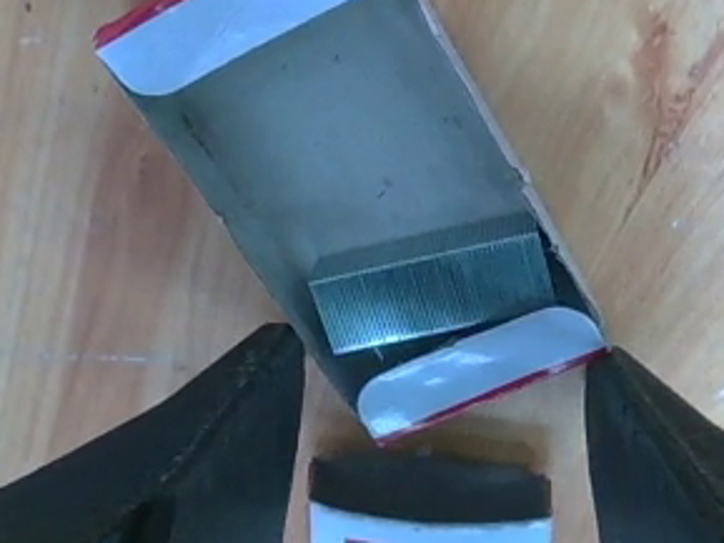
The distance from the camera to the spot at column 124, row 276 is 0.154 metres.
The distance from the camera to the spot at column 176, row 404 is 0.111 metres.
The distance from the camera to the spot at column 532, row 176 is 0.134 metres.
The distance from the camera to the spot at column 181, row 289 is 0.153 metres.
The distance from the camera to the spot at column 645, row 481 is 0.100 metres.
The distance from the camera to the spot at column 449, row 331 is 0.135 metres.
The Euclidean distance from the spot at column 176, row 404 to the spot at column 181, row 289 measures 0.044 metres.
